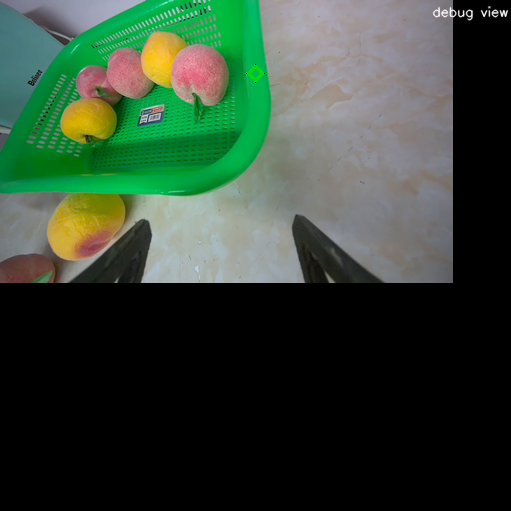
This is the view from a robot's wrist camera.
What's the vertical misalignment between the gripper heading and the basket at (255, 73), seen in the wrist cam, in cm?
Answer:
7.3 cm up.
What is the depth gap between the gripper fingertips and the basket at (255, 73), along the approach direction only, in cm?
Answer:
About 7.7 cm.
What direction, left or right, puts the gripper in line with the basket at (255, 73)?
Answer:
Right.
